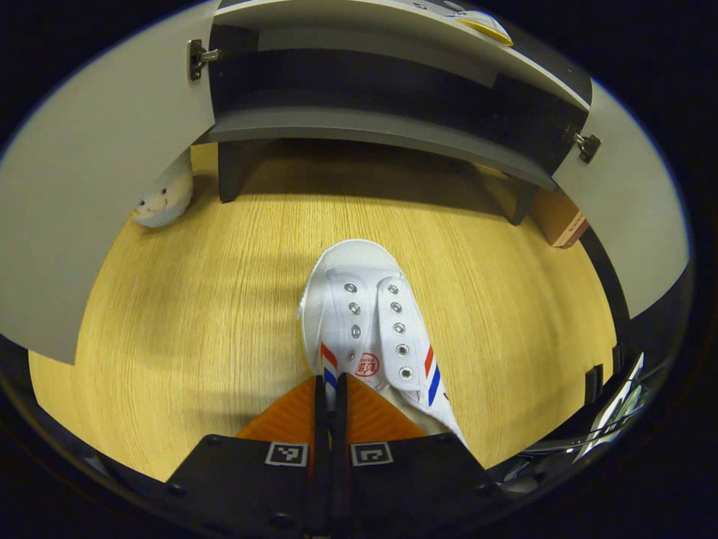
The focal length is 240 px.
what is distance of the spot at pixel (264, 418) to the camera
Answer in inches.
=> 3.3 inches
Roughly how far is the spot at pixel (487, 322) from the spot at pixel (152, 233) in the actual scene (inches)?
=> 17.8 inches
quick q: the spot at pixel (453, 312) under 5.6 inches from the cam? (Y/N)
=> N
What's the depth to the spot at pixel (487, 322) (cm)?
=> 24.9 centimeters
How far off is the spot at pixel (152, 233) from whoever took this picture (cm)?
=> 23.3 centimeters
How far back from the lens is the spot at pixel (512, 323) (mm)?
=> 255 millimeters
